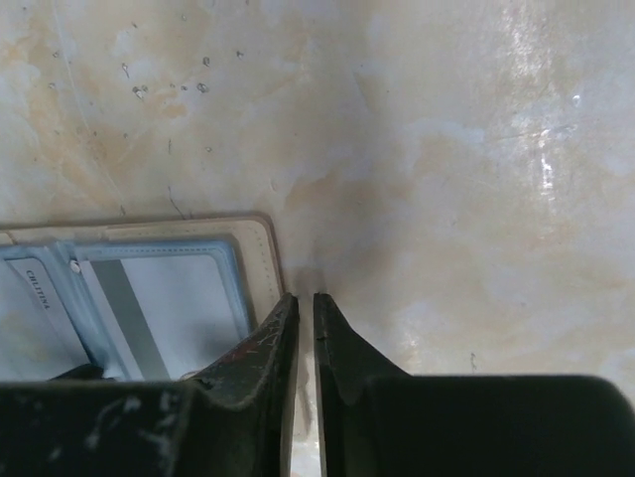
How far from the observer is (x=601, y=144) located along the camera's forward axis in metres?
0.114

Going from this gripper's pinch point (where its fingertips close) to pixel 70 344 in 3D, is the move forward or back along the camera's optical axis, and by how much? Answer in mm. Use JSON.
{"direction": "forward", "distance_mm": 26}

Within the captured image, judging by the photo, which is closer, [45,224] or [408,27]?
[408,27]

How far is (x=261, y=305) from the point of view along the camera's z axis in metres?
0.157

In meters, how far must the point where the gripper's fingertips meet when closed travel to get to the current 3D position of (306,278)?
0.008

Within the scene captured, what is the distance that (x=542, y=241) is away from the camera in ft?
0.425

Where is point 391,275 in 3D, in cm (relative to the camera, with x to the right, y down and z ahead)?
(2.5, 1.2, 14.4)

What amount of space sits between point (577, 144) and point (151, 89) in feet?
0.405

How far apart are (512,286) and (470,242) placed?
21 mm

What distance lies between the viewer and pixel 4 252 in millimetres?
161

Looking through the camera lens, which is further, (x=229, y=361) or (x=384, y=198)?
(x=384, y=198)

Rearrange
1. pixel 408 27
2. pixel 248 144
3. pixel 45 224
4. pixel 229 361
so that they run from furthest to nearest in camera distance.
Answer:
pixel 45 224 → pixel 248 144 → pixel 408 27 → pixel 229 361

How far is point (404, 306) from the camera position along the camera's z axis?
14.9 centimetres

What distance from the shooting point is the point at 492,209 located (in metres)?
0.128

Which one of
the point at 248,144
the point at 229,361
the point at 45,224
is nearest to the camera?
the point at 229,361

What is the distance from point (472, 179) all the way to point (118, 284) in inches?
5.00

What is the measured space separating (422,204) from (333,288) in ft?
0.141

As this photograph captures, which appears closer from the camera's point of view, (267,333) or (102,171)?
(267,333)

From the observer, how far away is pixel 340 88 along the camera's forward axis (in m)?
0.120

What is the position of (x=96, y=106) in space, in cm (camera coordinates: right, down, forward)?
(-7.0, -4.2, 13.5)

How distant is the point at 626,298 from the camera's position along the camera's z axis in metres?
0.133

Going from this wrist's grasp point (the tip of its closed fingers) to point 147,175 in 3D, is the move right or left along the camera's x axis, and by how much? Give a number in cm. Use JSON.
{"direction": "left", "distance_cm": 5.3}

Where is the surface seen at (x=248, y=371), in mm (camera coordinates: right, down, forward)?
(-13, 25, 82)

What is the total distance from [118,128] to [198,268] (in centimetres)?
5.2

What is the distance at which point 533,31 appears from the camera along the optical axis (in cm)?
10.6

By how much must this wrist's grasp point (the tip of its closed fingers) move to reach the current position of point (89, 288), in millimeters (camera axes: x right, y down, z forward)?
(-82, -3, 11)

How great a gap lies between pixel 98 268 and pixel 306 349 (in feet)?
0.269
